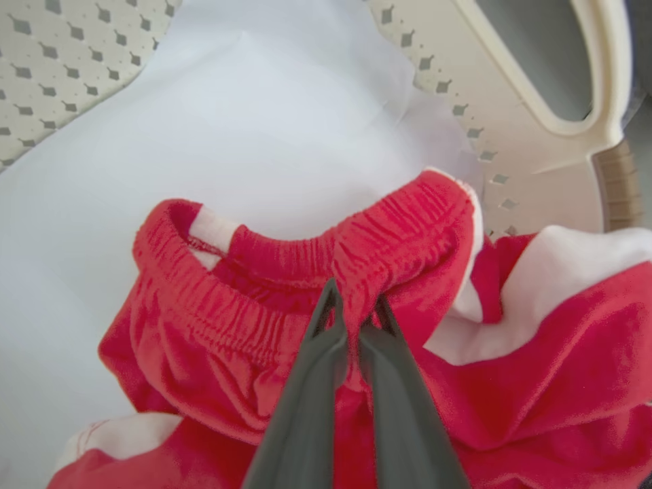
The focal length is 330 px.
depth from camera for the pale lining sheet at (216,136)
Answer in cm. Roughly is fine. Number only.
17

Say the depth of pixel (107,224). Answer in cm. Roughly is fine. Number only.
16

